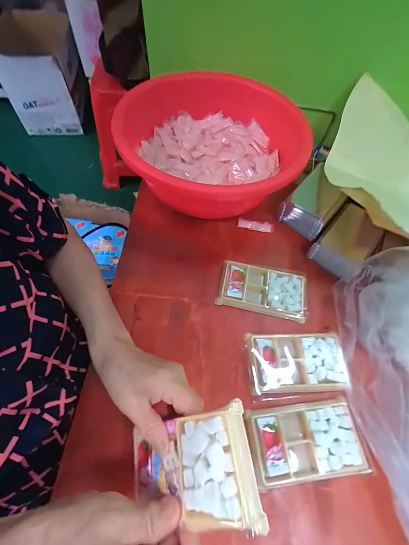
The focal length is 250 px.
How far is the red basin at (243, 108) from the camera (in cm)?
45.5
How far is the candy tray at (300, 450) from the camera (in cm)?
30.0
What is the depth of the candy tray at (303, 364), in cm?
34.4
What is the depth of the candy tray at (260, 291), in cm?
39.7
